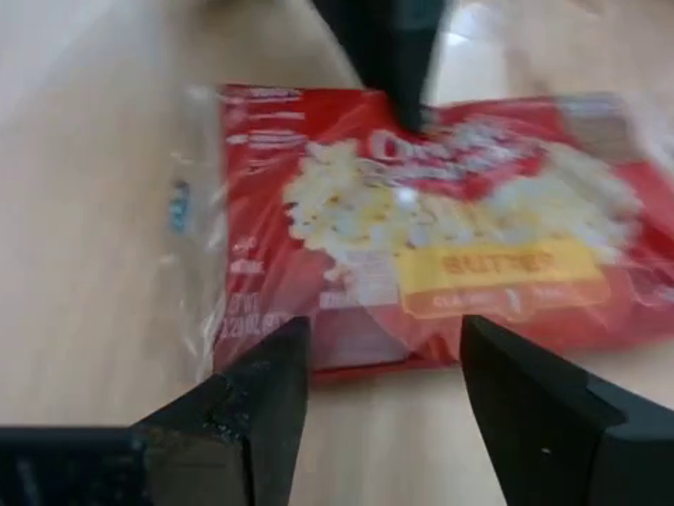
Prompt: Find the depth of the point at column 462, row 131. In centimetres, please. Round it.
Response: The point at column 462, row 131 sits about 15 centimetres away.

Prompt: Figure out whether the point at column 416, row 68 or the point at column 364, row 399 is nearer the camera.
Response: Going with the point at column 364, row 399.

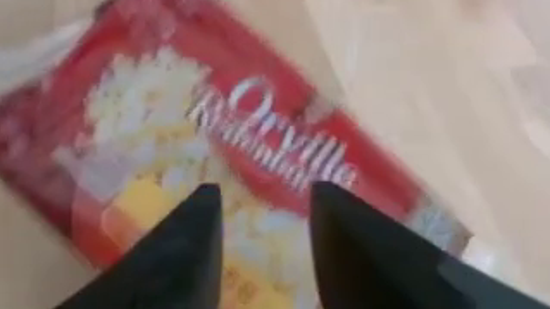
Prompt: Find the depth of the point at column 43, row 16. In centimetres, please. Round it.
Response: The point at column 43, row 16 sits about 26 centimetres away.

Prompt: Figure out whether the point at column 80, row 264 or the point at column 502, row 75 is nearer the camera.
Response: Going with the point at column 80, row 264.

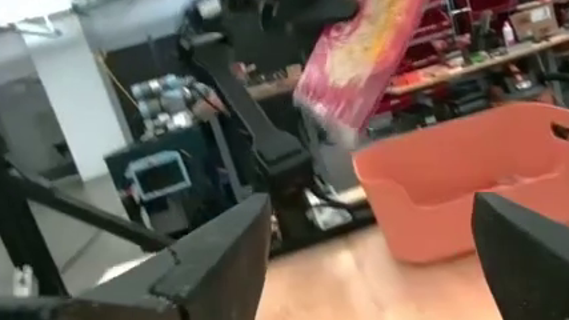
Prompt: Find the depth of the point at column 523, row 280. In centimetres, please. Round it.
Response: The point at column 523, row 280 sits about 8 centimetres away.

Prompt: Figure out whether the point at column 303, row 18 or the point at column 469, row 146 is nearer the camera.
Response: Going with the point at column 303, row 18.

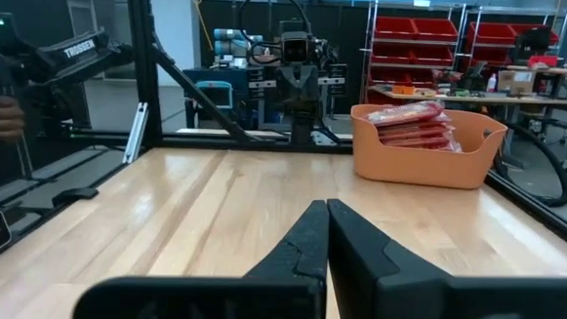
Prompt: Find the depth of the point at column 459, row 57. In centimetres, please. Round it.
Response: The point at column 459, row 57 sits about 391 centimetres away.

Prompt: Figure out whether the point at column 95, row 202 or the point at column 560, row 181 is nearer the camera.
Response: Going with the point at column 95, row 202.

